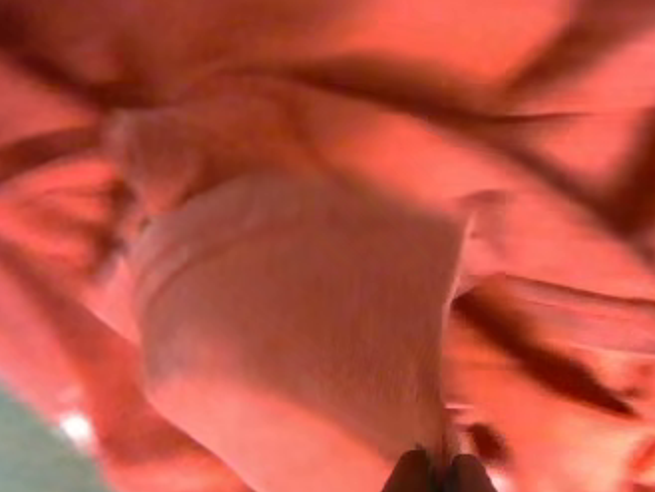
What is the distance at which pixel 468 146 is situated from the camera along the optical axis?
190 mm

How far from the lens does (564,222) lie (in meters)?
0.186

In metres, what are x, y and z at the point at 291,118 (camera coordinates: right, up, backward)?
(-0.010, 0.038, -0.199)

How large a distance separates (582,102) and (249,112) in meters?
0.101

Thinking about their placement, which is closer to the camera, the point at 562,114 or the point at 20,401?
the point at 562,114

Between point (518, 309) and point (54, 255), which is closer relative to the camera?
point (518, 309)

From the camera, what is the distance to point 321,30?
0.201 meters

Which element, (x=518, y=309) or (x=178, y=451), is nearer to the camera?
(x=518, y=309)

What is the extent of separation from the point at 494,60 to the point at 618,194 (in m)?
0.056

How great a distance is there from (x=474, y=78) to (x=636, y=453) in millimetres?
126

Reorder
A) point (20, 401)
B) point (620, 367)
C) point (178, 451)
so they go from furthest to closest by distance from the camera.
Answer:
point (20, 401)
point (178, 451)
point (620, 367)

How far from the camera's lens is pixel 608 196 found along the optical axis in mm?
187

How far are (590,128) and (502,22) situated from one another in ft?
0.138

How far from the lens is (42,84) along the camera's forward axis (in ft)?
0.691

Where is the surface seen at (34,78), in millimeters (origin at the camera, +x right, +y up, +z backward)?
(-86, 50, -211)

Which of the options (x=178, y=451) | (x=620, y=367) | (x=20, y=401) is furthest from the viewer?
(x=20, y=401)

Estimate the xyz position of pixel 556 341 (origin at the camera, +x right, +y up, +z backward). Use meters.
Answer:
(0.069, -0.029, -0.185)

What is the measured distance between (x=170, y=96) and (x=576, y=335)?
0.467 ft

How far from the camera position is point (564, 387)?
7.28 inches

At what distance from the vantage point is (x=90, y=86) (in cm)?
21.1

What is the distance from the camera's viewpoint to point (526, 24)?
191 millimetres

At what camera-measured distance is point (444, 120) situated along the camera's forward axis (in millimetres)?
194

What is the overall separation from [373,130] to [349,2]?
0.132 ft
